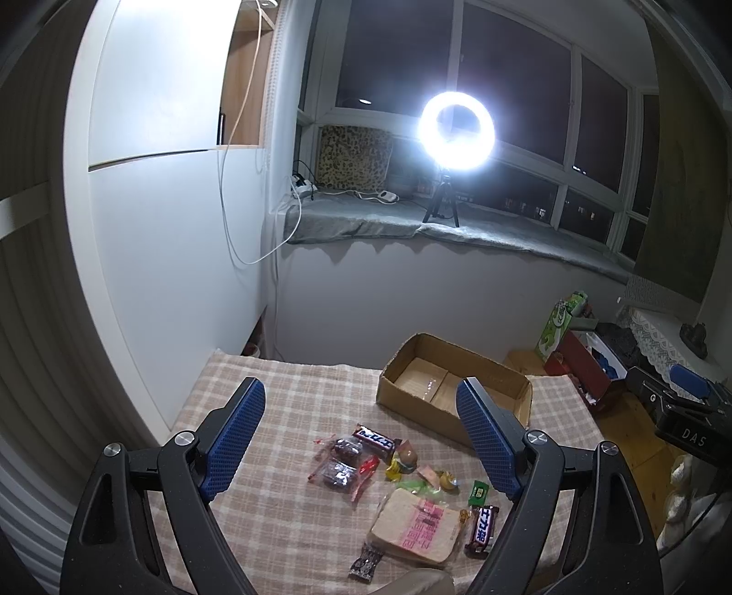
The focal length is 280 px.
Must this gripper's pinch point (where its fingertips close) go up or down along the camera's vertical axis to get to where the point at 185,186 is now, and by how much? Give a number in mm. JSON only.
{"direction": "up", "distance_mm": 217}

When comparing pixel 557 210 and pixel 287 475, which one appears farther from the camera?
pixel 557 210

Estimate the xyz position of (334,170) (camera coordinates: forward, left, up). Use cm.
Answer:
(131.8, 13.7, 68.1)

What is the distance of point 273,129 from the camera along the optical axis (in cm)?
66.4

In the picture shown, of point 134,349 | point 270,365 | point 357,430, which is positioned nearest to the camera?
point 134,349

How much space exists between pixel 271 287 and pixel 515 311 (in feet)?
2.92

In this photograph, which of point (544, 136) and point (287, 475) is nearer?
point (287, 475)

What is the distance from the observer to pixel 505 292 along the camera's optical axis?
91.3cm

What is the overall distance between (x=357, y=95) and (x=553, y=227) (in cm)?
146.6

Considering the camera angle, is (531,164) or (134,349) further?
(531,164)

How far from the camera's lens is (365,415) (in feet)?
1.44

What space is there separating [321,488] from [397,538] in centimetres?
12.5

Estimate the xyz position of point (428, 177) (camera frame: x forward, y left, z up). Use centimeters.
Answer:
(133.5, -35.4, 66.5)

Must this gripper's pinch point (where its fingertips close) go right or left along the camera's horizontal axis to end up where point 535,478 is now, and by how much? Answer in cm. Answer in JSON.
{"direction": "right", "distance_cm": 4.7}

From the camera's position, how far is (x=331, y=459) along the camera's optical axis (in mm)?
332

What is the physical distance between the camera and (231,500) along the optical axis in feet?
0.89

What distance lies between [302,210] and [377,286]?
0.34 meters

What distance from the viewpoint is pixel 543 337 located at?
1.00 meters

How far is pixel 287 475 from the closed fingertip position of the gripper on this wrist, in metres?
0.30

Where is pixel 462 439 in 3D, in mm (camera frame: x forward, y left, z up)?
(390, -161, -214)

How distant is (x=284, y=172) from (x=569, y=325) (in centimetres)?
119.7

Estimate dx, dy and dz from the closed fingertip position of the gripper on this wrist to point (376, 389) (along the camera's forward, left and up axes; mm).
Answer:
(363, -28, -119)

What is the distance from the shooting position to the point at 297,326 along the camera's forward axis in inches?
38.61

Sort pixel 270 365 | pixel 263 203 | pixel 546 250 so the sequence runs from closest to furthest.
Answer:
pixel 270 365, pixel 263 203, pixel 546 250

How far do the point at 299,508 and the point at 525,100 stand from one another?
2021mm

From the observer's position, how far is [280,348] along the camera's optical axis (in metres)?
1.03

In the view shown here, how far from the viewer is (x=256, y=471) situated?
32.0 centimetres
